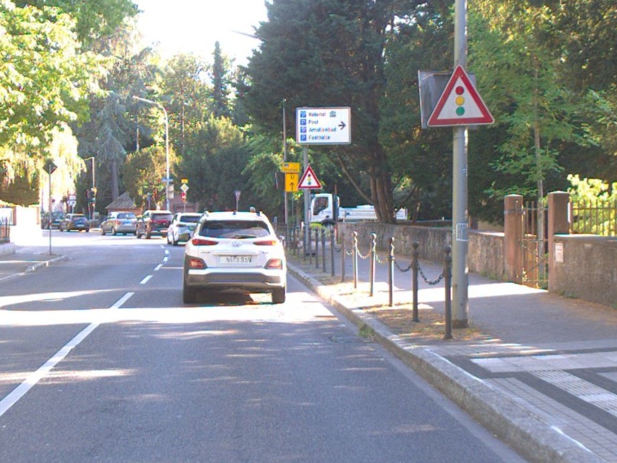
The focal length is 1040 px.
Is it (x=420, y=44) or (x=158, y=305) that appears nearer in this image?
(x=158, y=305)

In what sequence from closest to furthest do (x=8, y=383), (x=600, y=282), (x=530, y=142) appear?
(x=8, y=383) → (x=600, y=282) → (x=530, y=142)

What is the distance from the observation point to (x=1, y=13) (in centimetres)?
3187

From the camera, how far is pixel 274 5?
4136 centimetres

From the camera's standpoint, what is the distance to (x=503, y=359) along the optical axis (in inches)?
388

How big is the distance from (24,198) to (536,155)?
3909 cm

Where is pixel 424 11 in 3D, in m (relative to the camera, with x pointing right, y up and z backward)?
(4.95, 8.97, -44.60)

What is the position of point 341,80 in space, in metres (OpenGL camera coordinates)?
(1.28, 5.65, -40.83)

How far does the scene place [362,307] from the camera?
16073mm

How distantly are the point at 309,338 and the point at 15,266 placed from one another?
19.4 metres

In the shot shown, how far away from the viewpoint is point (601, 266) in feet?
51.0

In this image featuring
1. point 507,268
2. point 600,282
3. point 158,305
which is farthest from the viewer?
point 507,268

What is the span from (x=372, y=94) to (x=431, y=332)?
97.5 feet

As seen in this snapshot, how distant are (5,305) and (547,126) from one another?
54.3ft

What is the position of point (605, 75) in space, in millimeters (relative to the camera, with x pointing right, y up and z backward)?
(4559, 2294, -16302)

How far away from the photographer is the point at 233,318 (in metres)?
15.1

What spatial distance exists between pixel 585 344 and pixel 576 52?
6.68m

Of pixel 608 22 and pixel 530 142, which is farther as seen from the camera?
pixel 530 142

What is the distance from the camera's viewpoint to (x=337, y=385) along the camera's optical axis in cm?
940

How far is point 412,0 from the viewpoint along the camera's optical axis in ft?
142

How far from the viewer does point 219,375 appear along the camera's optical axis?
32.1 feet

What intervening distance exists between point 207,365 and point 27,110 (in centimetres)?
2522

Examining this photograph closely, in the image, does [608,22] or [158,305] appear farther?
[158,305]
